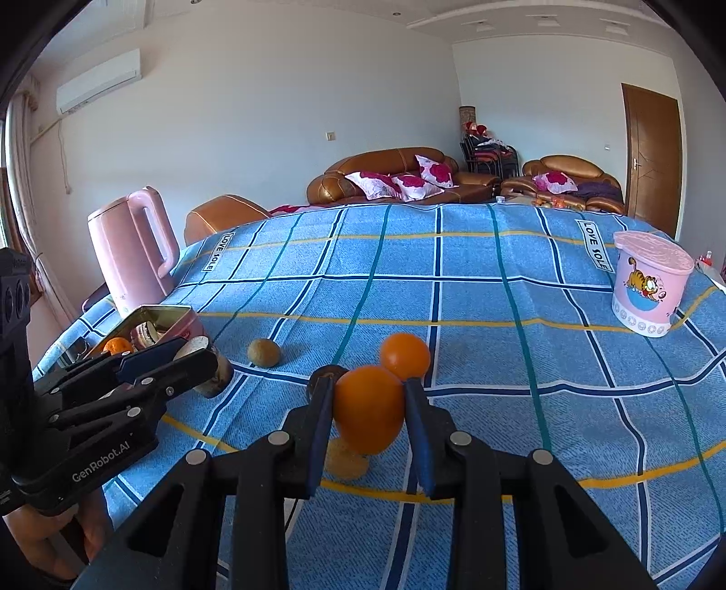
**Question:** Let me know the depth of the spot at [311, 488]. Reply in plain English.
**Answer:** It's about 6.4 cm away.

**Question:** Camera-to-spot at [572, 343] range? Reply in plain English.
**Answer:** 19.2 cm, roughly.

**Question:** how far between the spot at [311, 488] and the spot at [572, 343]
Reply in plain English.
**Answer:** Looks like 23.3 cm.

**Question:** Which object, the spot at [193, 258] or the spot at [385, 86], has more distance to the camera? Reply in plain English.
**Answer:** I'd go with the spot at [385, 86].

**Question:** Need depth of the spot at [505, 115] from the camera. Reply in plain English.
**Answer:** I'd estimate 291.2 cm.

**Question:** Looking at this photo, is the spot at [213, 258] or the spot at [364, 86] farther from where the picture was taken? Reply in plain English.
**Answer:** Farther: the spot at [364, 86]

**Question:** How far is the spot at [364, 86] from the spot at [505, 115]? Reply in plain English.
**Answer:** Just about 213.2 cm.

